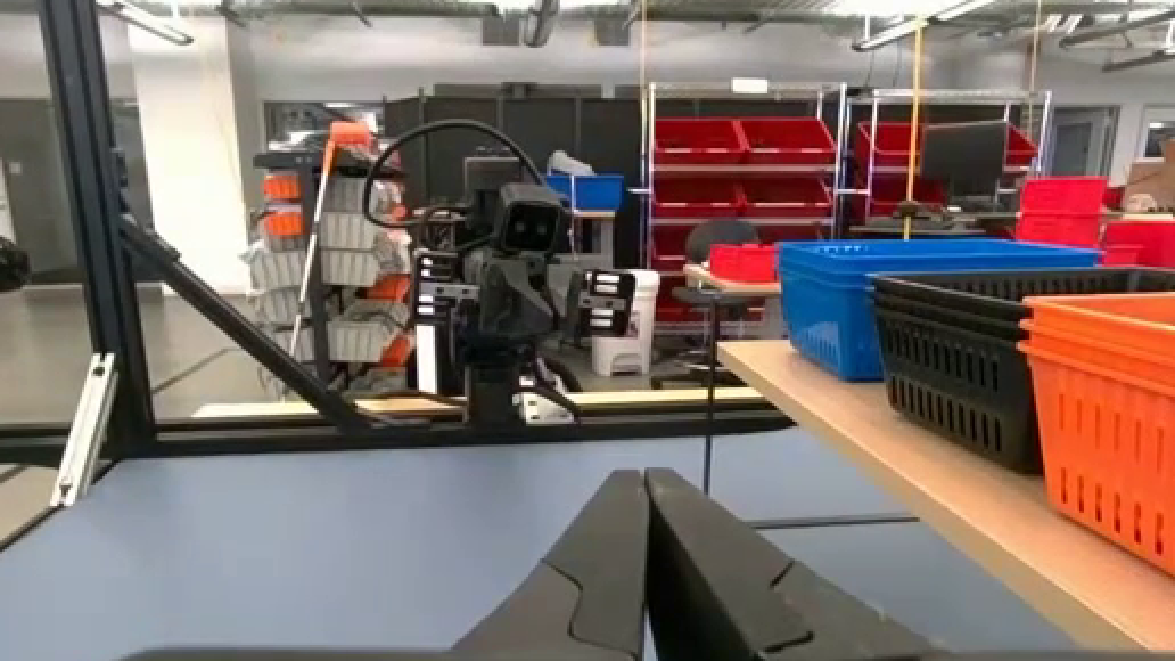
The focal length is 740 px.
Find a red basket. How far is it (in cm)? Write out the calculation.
Location: (784, 140)
Opposite edges: (745, 141), (832, 141)
Span in pixels = 832 - 745 = 87 px
True span ≈ 47.0 cm
Depth = focal length × true span / span in pixels = 740 × 47.0 / 87 = 399.8 cm
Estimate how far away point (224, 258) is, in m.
4.88
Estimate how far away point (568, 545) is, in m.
0.08
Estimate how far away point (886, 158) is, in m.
4.03
